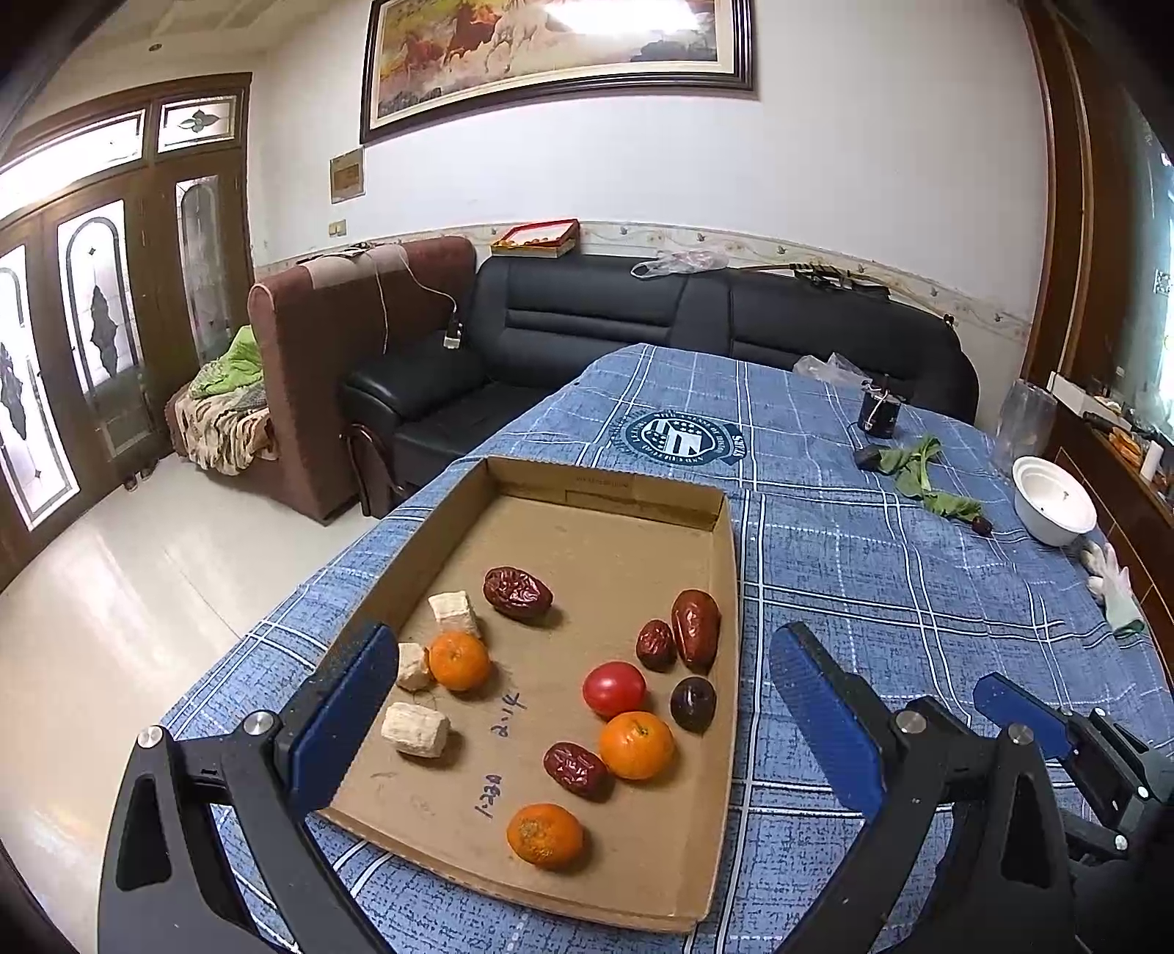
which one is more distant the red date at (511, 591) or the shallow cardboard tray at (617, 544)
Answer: It would be the shallow cardboard tray.
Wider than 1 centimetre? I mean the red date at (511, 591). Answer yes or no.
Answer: yes
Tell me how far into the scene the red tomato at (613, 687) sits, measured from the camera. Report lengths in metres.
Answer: Estimated at 0.209 metres.
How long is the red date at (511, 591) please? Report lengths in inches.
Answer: Around 1.7 inches, longest side.
